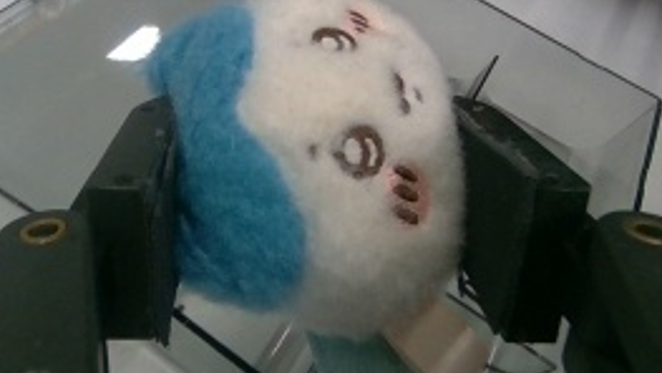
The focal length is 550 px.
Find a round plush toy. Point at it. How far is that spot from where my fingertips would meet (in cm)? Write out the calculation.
Where the fingertips would meet: pixel (303, 138), depth ≈ 11.2 cm
Round plush toy: pixel (310, 165), depth ≈ 8.1 cm
Ahead = object depth - fingertip depth = 8.1 - 11.2 = -3.1 cm
Right of the fingertips ≈ -0.1 cm
Down from the fingertips ≈ 0.3 cm
Straight-line distance = sqrt(ahead^2 + right^2 + down^2) = sqrt((-3.1)^2 + (-0.1)^2 + 0.3^2) = 3.1 cm
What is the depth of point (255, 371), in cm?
17.2
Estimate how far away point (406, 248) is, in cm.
8.4
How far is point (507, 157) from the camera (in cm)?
8.1
